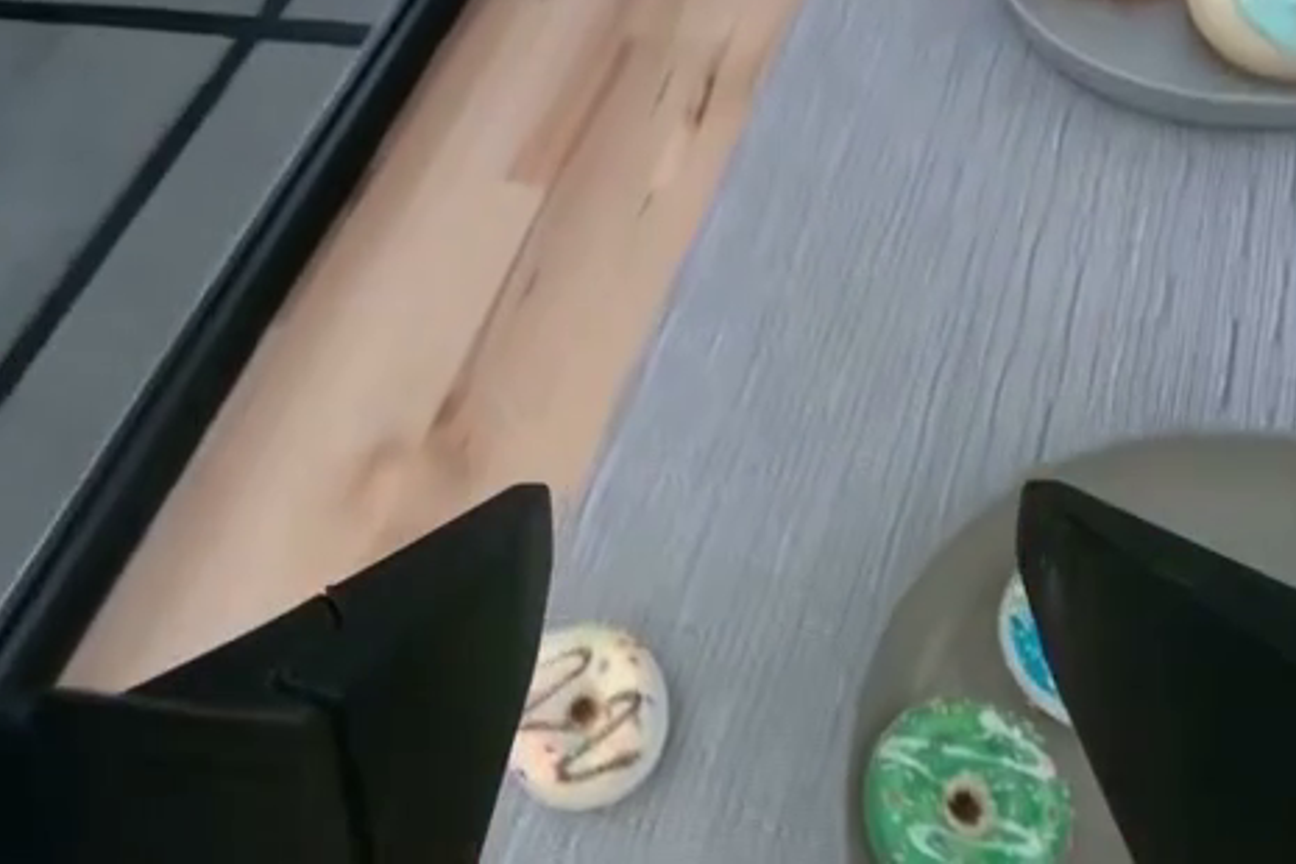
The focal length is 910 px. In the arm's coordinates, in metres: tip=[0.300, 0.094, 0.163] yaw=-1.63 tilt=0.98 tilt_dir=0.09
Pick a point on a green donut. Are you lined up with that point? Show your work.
Green donut: at (965, 792)
Spot straight below the gripper: (871, 771)
Gap right in the image ~ 0.021 m
Gap up in the image ~ -0.005 m
Image right, in the arm's axes = (cos(yaw), sin(yaw)) = (cos(-1.63), sin(-1.63)) = (-0.059, -0.998)
Image up, in the arm's axes = (-sin(yaw), cos(yaw)) = (0.998, -0.059)
Move = gap right * image right + gap up * image up = 0.021 * (-0.059, -0.998) + (-0.005) * (0.998, -0.059) = (-0.006, -0.021) m
Goal = tip + move = (0.300, 0.094) + (-0.006, -0.021) = (0.294, 0.073) m
Length of the move = sqrt((-0.006)**2 + (-0.021)**2) = 0.022 m
Lined up (within 0.02 m)? 0.022 >= 0.02, so no
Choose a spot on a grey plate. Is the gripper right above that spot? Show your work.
Grey plate: at (1121, 40)
Spot straight below the gripper: (871, 771)
Gap right in the image ~ 0.119 m
Gap up in the image ~ 0.252 m
Image right, in the arm's axes = (cos(yaw), sin(yaw)) = (cos(-1.63), sin(-1.63)) = (-0.059, -0.998)
Image up, in the arm's axes = (-sin(yaw), cos(yaw)) = (0.998, -0.059)
Move = gap right * image right + gap up * image up = 0.119 * (-0.059, -0.998) + 0.252 * (0.998, -0.059) = (0.244, -0.134) m
Goal = tip + move = (0.300, 0.094) + (0.244, -0.134) = (0.544, -0.040) m
Length of the move = sqrt(0.244**2 + (-0.134)**2) = 0.278 m
Lined up (within 0.02 m)? 0.278 >= 0.02, so no
